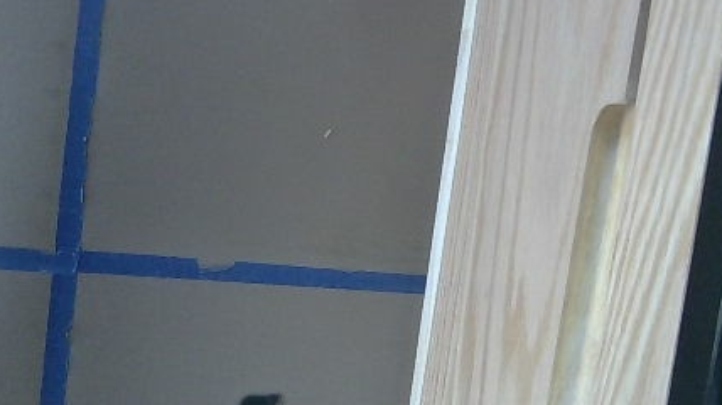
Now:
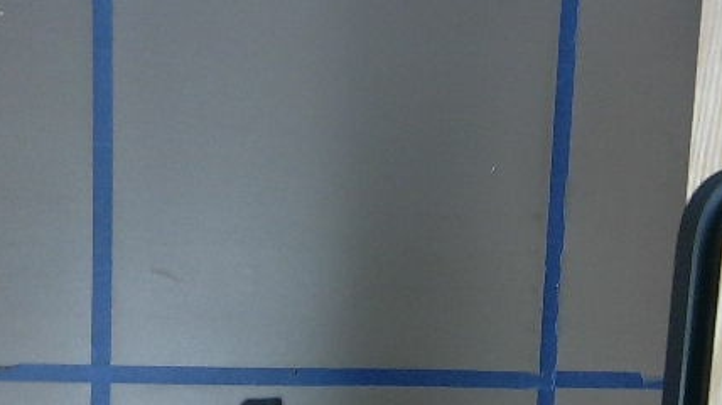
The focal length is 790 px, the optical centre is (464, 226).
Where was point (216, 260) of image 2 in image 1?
out of view
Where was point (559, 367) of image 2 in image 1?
[84, 245]
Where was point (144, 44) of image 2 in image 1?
out of view
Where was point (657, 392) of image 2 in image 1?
[218, 284]
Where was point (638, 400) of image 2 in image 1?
[190, 293]
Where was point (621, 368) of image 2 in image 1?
[171, 253]
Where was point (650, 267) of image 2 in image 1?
[214, 129]
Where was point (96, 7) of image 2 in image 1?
out of view
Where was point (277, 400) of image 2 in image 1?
on the gripper
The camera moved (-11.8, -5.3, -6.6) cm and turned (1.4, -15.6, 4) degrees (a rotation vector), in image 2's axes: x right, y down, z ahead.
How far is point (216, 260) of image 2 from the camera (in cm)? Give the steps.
In image 1: out of view, so can't triangulate
Depth: about 41.7 cm
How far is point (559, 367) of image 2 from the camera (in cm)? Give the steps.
In image 1: (84, 245)
Lens distortion: small
Corrected for the turn = (84, 245) rotated by (-1.4, 15.6, -4) degrees = (326, 279)
Disparity in x = 326 - 559 = -233 px
Pixels from centre = 326 - 464 = -138 px
Depth = (focal length * move right - pixels from centre * move ahead) / disparity = (790 * (-11.8) - (-138) * (-6.6)) / (-233) = (-9322 - 910.8) / (-233) = -10232.8 / (-233) = 43.9 cm
